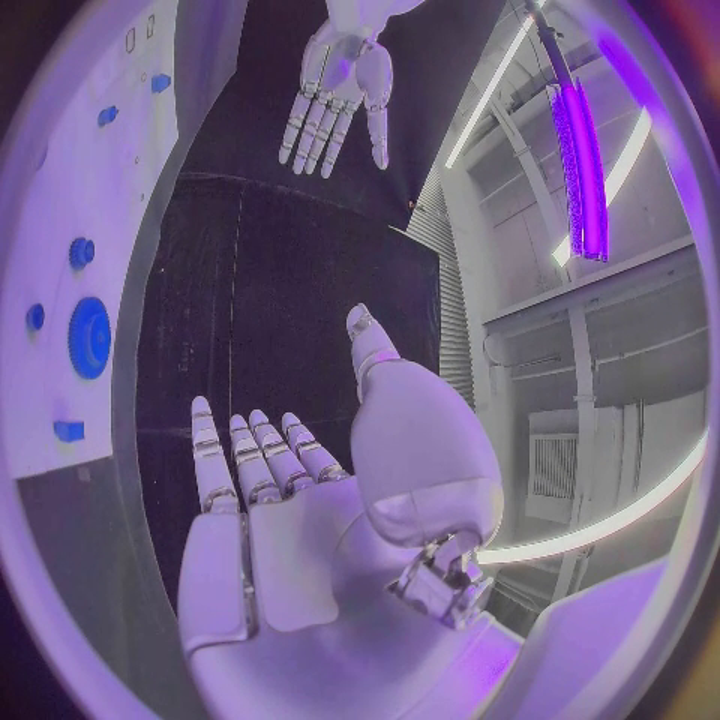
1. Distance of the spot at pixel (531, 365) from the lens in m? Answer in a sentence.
The distance from the camera to the spot at pixel (531, 365) is 1.483 m.
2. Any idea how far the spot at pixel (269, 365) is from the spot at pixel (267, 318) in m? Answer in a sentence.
The segment joining the spot at pixel (269, 365) and the spot at pixel (267, 318) has a length of 0.144 m.
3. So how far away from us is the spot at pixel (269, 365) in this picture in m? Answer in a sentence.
The distance from the camera to the spot at pixel (269, 365) is 0.741 m.
